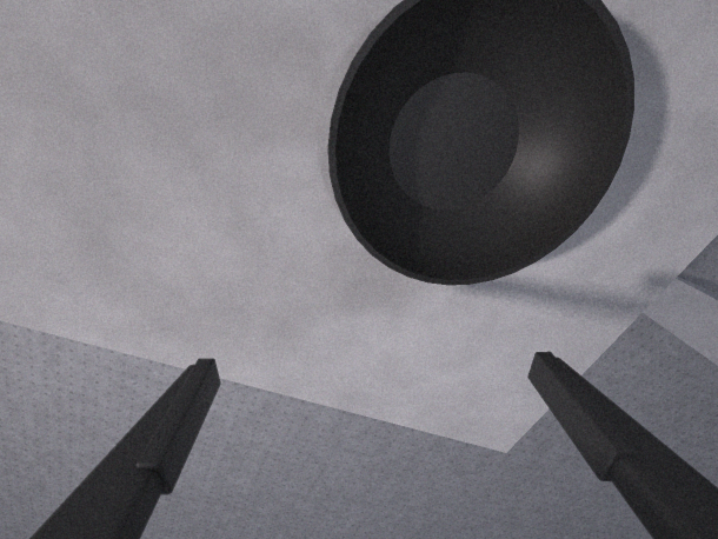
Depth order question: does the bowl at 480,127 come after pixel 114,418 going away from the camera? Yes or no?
No
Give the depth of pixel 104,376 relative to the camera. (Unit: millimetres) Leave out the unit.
1390
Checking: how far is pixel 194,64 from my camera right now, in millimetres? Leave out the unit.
140
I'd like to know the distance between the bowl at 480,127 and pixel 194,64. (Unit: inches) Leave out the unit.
5.3
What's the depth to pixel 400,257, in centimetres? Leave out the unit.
15.5
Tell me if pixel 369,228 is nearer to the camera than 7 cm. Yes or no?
No
